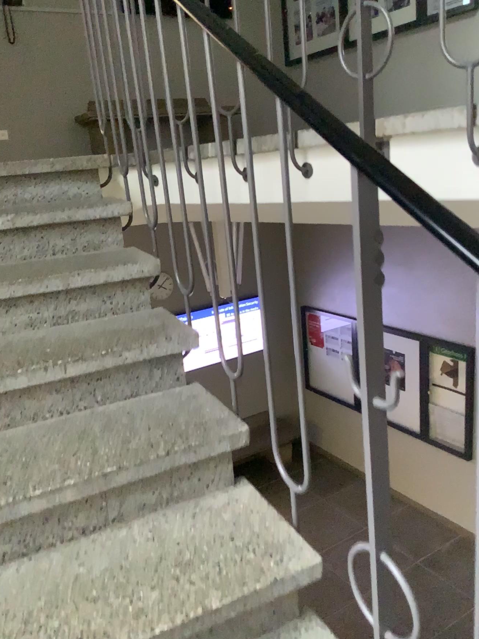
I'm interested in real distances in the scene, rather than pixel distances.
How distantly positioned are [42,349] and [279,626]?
88 cm

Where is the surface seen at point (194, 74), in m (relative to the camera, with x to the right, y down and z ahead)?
(-0.11, -0.63, 1.48)

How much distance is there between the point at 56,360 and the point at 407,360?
93cm

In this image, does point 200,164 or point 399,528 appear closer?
point 399,528

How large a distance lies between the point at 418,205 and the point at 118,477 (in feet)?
3.23

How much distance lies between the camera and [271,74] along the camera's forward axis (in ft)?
3.39

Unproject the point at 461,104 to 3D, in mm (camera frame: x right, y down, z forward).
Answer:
(509, -492, 1320)

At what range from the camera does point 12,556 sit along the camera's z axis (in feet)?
3.92

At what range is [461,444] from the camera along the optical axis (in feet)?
2.51

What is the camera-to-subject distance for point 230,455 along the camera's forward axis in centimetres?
140

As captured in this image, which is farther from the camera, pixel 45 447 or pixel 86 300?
pixel 86 300

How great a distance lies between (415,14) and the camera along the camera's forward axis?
1.32 meters

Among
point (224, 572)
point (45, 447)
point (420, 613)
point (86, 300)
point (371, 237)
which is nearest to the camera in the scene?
point (371, 237)

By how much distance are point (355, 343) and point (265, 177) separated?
0.85 m

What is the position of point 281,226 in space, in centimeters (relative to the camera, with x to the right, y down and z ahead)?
(8, -18, 110)

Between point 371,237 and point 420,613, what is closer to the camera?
point 371,237

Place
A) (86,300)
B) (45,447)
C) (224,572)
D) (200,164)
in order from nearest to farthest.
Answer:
(224,572) → (45,447) → (86,300) → (200,164)

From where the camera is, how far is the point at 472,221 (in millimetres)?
1445

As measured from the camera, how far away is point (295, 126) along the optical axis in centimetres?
111

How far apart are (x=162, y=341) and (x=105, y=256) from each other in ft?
1.64

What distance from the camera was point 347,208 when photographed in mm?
1707

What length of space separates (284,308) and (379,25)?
2.53 ft

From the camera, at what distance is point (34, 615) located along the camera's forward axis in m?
1.05
